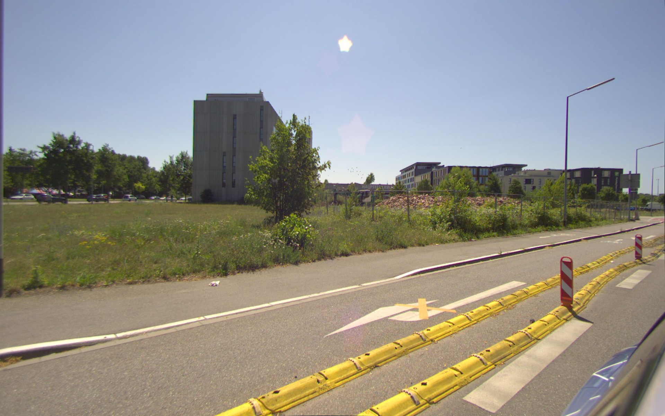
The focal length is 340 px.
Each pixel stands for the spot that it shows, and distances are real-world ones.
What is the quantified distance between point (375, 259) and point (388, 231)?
8.60 ft

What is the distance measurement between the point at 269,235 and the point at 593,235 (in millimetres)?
17201

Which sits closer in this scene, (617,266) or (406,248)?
(617,266)

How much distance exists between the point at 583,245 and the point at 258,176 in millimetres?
14165

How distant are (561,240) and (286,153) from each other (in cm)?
1253

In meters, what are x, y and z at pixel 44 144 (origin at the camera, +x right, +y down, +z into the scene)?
(-41.57, -8.44, 50.34)

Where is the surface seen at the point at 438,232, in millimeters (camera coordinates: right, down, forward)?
(4192, 1052, 13039)

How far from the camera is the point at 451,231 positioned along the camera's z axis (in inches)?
532

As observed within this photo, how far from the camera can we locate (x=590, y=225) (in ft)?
82.8

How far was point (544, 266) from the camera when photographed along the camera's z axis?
8573mm

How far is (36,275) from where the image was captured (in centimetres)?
530

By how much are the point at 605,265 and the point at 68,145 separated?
63.3 m

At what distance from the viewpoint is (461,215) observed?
1447 centimetres

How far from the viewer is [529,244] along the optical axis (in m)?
12.6

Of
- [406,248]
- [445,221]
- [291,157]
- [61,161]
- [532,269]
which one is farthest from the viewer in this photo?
[61,161]

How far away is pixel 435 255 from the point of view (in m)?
9.57

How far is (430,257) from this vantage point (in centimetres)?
919

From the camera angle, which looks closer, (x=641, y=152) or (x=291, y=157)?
(x=291, y=157)

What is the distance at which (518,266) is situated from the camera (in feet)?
27.8

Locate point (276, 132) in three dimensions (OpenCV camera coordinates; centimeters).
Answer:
(-254, -339, 1686)

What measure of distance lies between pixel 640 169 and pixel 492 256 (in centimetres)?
4531

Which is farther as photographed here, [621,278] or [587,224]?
[587,224]

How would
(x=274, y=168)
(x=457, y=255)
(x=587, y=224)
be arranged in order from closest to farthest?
(x=457, y=255) < (x=274, y=168) < (x=587, y=224)
